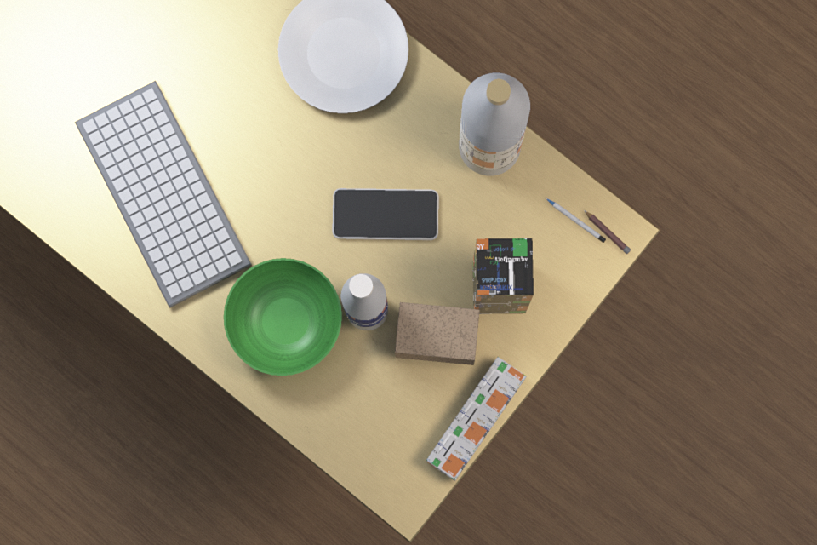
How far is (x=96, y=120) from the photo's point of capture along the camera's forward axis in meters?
2.504

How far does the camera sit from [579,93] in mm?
3271

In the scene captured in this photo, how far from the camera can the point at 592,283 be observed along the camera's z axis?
8.131 ft

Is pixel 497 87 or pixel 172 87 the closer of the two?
pixel 497 87

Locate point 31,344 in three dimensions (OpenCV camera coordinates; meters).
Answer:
(-0.686, 0.131, 3.211)

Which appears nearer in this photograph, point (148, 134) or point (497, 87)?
point (497, 87)

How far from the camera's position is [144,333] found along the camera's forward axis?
3.212m

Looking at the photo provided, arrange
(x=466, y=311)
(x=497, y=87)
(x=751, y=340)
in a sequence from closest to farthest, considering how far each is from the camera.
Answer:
(x=497, y=87)
(x=466, y=311)
(x=751, y=340)

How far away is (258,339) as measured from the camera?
2.465 m

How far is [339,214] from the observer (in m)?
2.489

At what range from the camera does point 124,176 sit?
8.173 ft

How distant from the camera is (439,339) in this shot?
2398mm

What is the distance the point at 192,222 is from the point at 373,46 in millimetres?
362

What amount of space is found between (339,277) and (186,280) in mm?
213

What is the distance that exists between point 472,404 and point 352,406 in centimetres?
17.1

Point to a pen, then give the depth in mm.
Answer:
(577, 220), 2485 mm

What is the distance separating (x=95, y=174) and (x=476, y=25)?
1.022 m

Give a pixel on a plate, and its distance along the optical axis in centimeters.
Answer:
(343, 53), 252.8 centimeters

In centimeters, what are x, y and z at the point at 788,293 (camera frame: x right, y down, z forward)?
(69.2, 3.8, 321.1)
